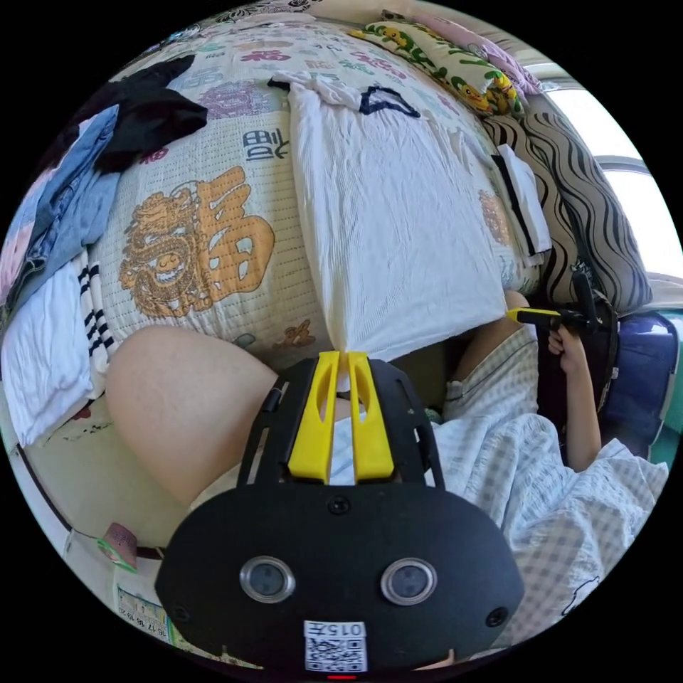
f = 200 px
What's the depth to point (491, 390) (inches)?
13.6 inches.
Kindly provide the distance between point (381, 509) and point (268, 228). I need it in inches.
11.1 inches.
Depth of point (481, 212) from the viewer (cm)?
39.2 centimetres.
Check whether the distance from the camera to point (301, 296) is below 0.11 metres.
No.
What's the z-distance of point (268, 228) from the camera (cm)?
21.5 centimetres.
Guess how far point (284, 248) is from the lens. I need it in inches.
8.9 inches.
